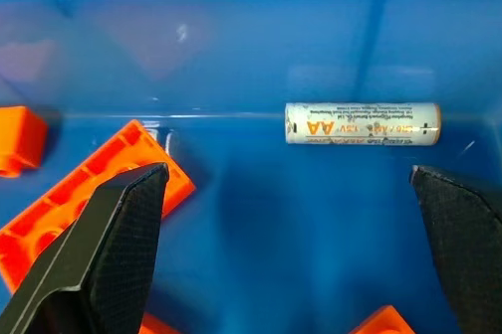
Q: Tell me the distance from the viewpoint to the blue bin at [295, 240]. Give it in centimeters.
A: 12.5 cm or so.
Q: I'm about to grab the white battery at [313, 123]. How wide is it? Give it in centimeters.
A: About 1.3 cm.
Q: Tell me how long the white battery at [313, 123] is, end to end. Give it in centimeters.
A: Roughly 4.9 cm.
